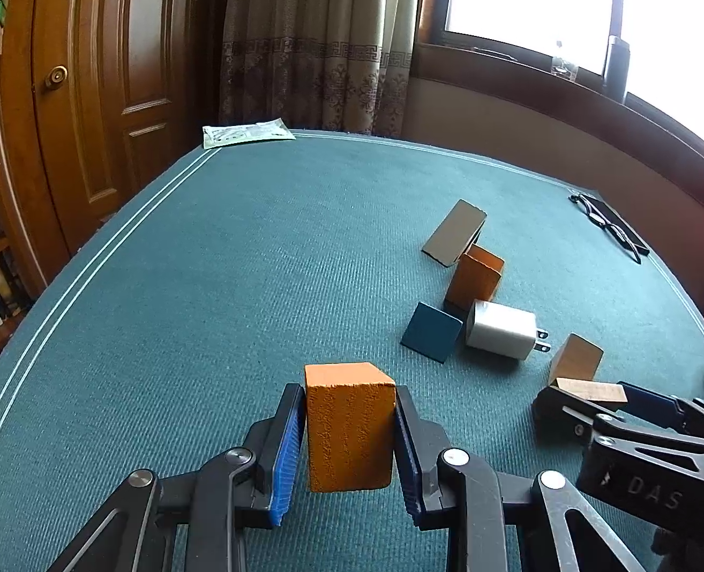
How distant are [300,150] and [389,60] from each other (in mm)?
567

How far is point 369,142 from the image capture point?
1.660ft

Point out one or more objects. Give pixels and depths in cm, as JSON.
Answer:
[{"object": "orange block", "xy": [348, 427], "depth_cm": 9.9}, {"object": "bench", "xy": [184, 293], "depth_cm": 20.2}]

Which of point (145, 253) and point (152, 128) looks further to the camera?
point (152, 128)

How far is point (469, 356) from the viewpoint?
18.9cm

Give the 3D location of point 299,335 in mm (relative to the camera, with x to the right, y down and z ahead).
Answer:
(-30, 29, 188)

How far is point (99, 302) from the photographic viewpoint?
185mm

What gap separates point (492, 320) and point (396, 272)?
0.084 metres

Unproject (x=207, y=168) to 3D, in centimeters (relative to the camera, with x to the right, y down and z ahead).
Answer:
(-18.3, -15.3, 37.3)

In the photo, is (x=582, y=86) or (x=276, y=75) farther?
(x=276, y=75)

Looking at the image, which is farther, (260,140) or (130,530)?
(260,140)

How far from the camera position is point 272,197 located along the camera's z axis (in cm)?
31.7

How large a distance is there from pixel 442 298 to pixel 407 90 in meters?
0.852

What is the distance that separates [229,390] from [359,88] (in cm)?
87.5

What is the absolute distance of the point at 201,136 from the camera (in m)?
1.037

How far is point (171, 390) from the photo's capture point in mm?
147

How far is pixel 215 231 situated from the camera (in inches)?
10.34

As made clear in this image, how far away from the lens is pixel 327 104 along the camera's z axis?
2.773 ft
